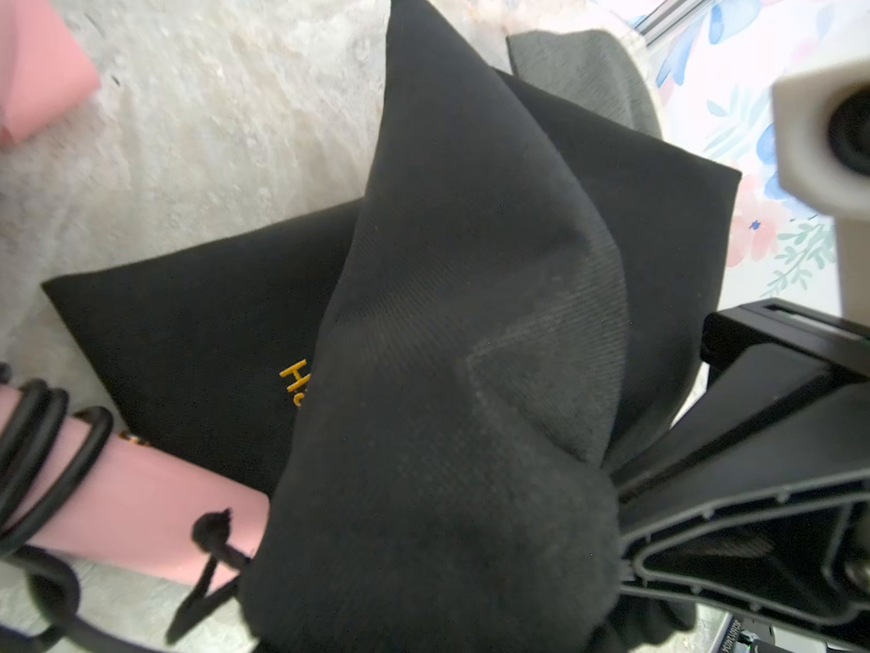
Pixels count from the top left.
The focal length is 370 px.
Prompt: Measure the gap from the fingertips to the pink hair dryer at (147, 497). In metres, please. Tell me briefly.
Response: Estimated at 0.094 m.

